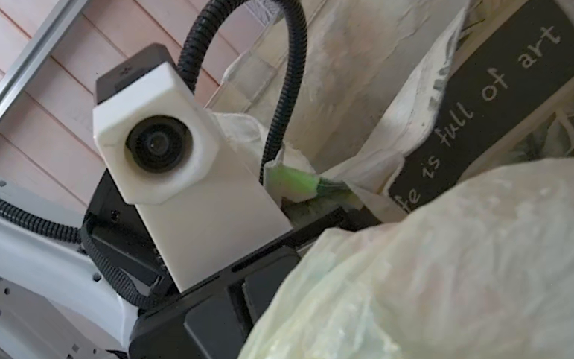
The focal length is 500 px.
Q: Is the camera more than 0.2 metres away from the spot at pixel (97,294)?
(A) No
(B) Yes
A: (B)
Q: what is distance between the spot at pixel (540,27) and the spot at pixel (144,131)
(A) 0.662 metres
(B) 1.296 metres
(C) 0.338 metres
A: (C)
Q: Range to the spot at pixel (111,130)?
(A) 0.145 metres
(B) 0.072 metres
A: (A)
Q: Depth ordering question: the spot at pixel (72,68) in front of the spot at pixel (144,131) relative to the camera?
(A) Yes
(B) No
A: (B)
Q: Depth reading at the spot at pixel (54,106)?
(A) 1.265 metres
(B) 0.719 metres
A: (B)
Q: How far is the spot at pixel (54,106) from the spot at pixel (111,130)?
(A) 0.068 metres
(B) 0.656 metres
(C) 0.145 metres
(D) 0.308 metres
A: (B)
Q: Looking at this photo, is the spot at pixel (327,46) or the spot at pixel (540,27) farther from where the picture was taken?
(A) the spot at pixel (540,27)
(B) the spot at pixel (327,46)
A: (B)
